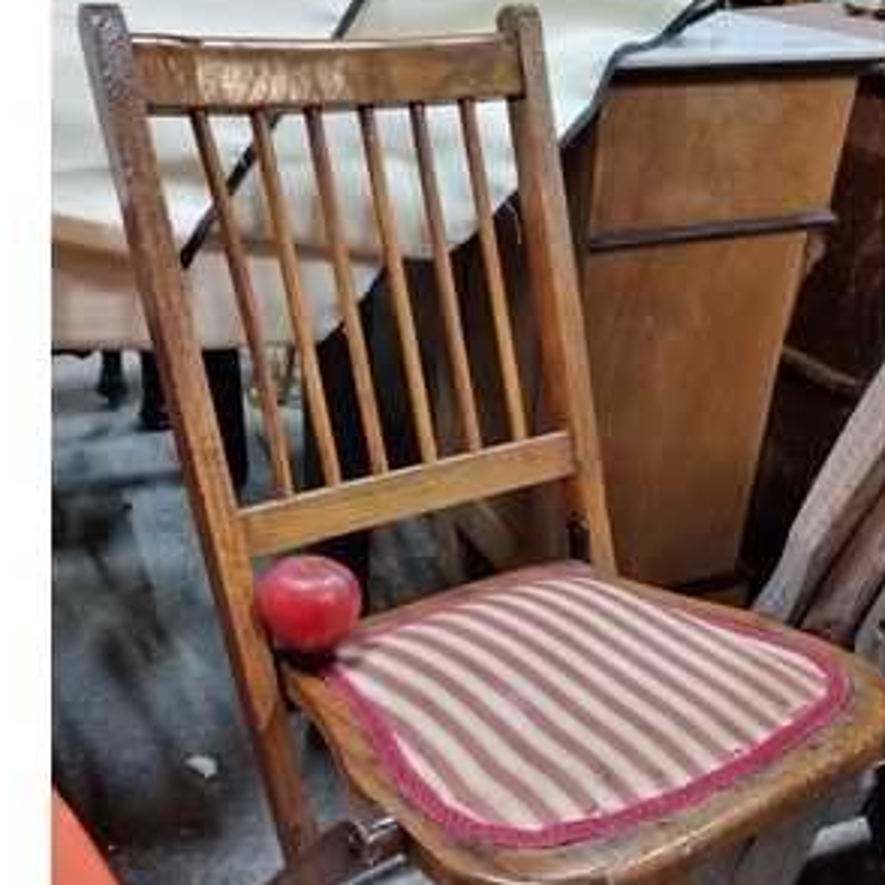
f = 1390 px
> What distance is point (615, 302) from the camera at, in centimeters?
about 131.7 cm
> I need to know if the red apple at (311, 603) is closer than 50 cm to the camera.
no
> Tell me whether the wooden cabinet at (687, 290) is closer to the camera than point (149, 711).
yes
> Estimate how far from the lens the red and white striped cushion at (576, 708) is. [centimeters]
about 93.9 cm
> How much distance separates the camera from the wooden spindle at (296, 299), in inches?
about 39.7 in
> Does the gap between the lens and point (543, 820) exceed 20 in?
yes
